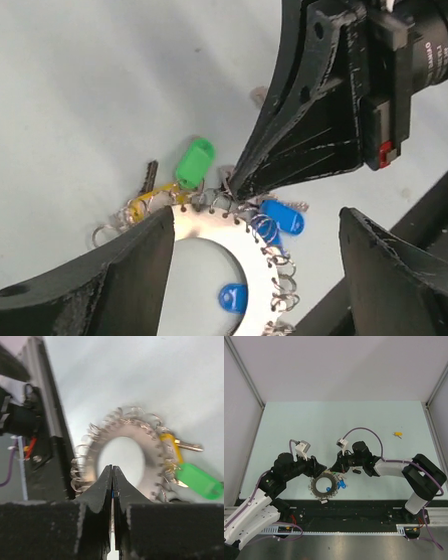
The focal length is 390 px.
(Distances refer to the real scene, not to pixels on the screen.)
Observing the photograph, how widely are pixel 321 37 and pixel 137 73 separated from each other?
0.199 metres

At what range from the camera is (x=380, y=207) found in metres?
0.385

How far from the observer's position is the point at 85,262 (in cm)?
9.7

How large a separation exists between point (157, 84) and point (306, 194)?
0.546ft

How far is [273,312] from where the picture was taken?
31.6 centimetres

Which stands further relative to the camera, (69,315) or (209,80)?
(209,80)

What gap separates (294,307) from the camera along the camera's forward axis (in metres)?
0.323

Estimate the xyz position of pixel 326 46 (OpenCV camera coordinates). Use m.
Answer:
(0.048, -0.057, 0.180)

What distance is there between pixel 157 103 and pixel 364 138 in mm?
187

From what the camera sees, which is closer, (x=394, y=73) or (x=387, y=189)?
(x=394, y=73)

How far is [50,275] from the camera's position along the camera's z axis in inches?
3.56

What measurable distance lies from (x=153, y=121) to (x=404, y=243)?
25.9 cm

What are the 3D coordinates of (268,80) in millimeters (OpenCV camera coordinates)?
(44, -85, 384)

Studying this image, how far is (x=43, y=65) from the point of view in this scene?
0.317m

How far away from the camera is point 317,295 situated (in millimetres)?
333

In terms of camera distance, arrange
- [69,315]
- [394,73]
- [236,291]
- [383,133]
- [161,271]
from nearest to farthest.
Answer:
[69,315] → [161,271] → [394,73] → [383,133] → [236,291]

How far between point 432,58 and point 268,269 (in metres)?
0.207

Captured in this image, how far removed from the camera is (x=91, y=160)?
30.7 cm

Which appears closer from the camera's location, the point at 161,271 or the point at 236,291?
the point at 161,271

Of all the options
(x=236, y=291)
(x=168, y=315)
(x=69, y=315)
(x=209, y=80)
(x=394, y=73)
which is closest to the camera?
(x=69, y=315)

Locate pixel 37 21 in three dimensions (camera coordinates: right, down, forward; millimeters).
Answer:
(-148, -117, 326)

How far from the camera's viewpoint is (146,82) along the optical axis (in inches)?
13.44

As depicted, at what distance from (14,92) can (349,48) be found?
0.248 metres
